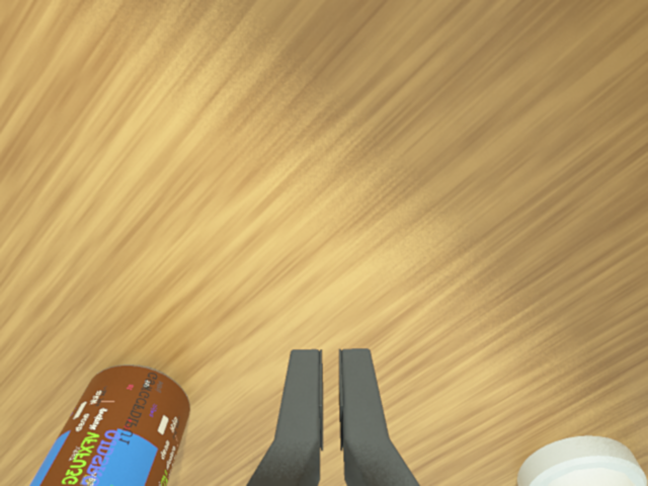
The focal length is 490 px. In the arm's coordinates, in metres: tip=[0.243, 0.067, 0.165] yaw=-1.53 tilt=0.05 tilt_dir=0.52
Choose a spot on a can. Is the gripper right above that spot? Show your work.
Can: pixel (119, 431)
Going straight down, the gripper lands at: (333, 156)
Gap right in the picture ~ -0.127 m
Gap up in the picture ~ -0.150 m
Picture right, in the arm's axes = (cos(yaw), sin(yaw)) = (cos(-1.53), sin(-1.53)) = (0.041, -0.999)
Picture up, in the arm's axes = (-sin(yaw), cos(yaw)) = (0.999, 0.041)
Move = gap right * picture right + gap up * picture up = -0.127 * (0.041, -0.999) + (-0.150) * (0.999, 0.041) = (-0.155, 0.121) m
Target = tip + move = (0.243, 0.067) + (-0.155, 0.121) = (0.088, 0.188) m
Length of the move = sqrt((-0.155)**2 + 0.121**2) = 0.197 m
Lined up (within 0.02 m)? 0.197 >= 0.02, so no
